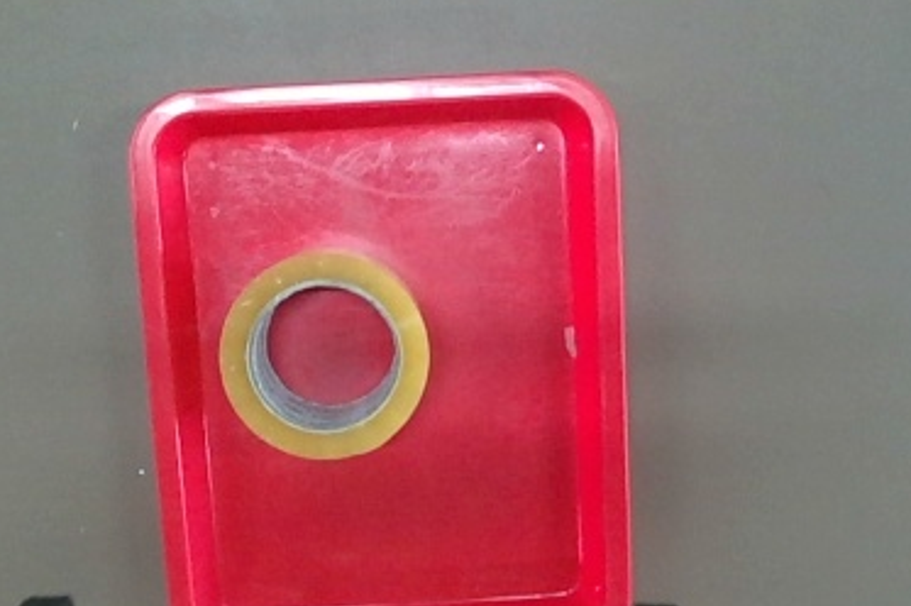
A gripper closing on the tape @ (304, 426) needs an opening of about 11 cm.
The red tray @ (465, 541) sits 57 cm from the camera.
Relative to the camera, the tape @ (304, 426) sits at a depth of 50 cm.
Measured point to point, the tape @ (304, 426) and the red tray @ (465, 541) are 13 cm apart.
